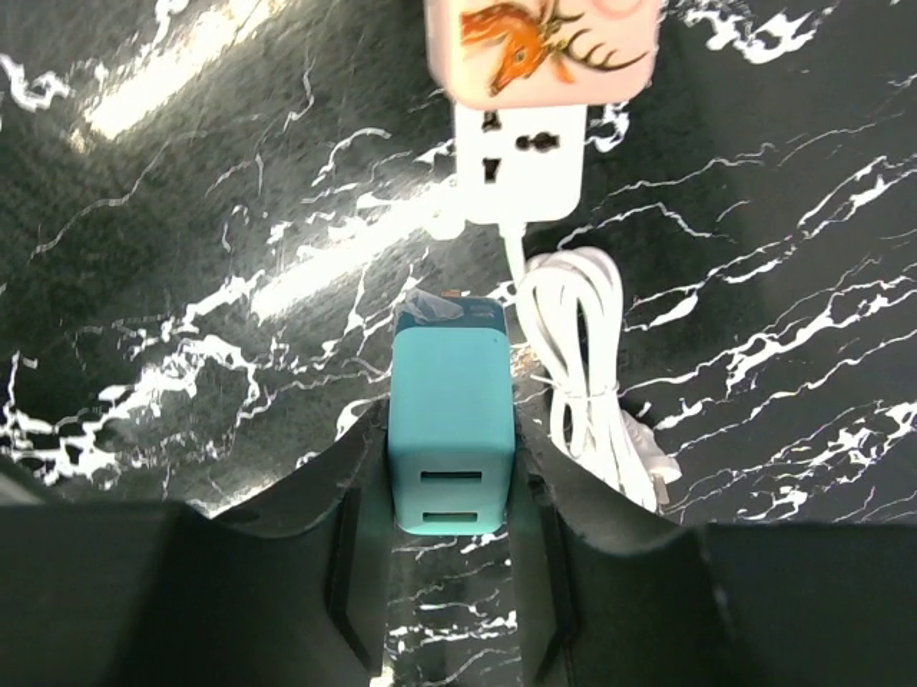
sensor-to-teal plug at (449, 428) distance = 115 millimeters
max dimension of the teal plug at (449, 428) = 56 millimeters
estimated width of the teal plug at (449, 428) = 26 millimeters
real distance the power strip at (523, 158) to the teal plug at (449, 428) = 137 millimeters
